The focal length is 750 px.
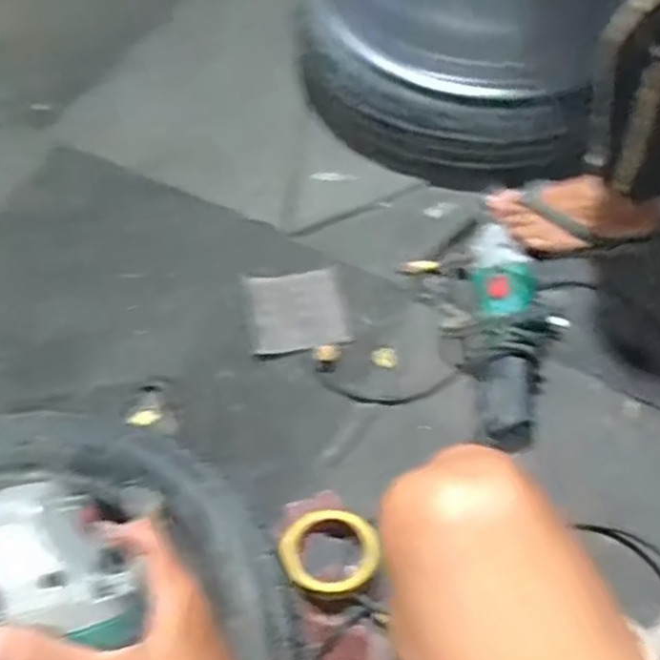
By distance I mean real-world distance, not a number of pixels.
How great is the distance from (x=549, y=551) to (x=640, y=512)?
1.569 feet

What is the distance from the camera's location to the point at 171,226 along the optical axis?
3.399 ft

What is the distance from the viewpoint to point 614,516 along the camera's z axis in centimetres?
80.3

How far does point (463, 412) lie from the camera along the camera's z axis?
84.6 centimetres

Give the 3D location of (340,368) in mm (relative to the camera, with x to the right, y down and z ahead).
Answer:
(15, 51, 934)

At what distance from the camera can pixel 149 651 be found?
341 mm

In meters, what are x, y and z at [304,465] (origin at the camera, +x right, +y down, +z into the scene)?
(-0.029, 0.166, 0.898)

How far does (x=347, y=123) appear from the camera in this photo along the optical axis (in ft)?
3.64

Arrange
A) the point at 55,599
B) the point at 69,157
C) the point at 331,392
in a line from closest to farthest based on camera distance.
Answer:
the point at 55,599
the point at 331,392
the point at 69,157

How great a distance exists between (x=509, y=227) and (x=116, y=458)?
577mm

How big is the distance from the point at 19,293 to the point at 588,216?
74.3 cm

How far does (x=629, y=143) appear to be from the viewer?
76.3 centimetres

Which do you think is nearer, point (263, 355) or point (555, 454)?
point (555, 454)

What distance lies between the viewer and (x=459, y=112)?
1.00 m

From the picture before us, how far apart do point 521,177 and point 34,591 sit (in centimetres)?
86.8

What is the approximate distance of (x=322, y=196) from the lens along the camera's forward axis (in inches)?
42.91

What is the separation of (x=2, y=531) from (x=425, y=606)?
0.22 metres

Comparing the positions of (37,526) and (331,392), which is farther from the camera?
(331,392)

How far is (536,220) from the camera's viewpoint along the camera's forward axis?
1.00 meters

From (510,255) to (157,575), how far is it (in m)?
0.63

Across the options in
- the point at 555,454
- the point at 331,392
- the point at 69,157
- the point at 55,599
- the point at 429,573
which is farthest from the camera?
the point at 69,157

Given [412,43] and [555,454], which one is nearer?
[555,454]

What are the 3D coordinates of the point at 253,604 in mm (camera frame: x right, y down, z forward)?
(-65, 237, 630)
